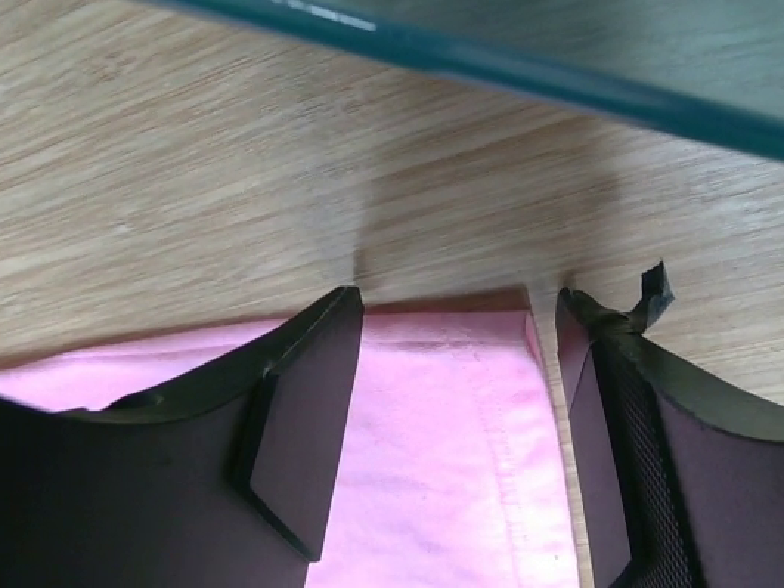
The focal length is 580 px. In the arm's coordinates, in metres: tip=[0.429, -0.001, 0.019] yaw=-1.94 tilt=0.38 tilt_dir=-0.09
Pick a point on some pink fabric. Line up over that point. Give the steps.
Pink fabric: at (451, 495)
Where the gripper would land: (458, 291)
Offset right in the image ~ -0.003 m
Offset up in the image ~ -0.088 m
Image right, in the arm's axes = (cos(yaw), sin(yaw)) = (cos(-1.94), sin(-1.94)) = (-0.361, -0.933)
Image up, in the arm's axes = (-sin(yaw), cos(yaw)) = (0.933, -0.361)
Move = offset right * image right + offset up * image up = -0.003 * (-0.361, -0.933) + (-0.088) * (0.933, -0.361) = (-0.081, 0.035) m
New position = tip + move = (0.429, -0.001) + (-0.081, 0.035) = (0.348, 0.034) m
Length of the move = sqrt((-0.081)**2 + 0.035**2) = 0.088 m
Already lined up (within 0.02 m)? 0.088 >= 0.02, so no
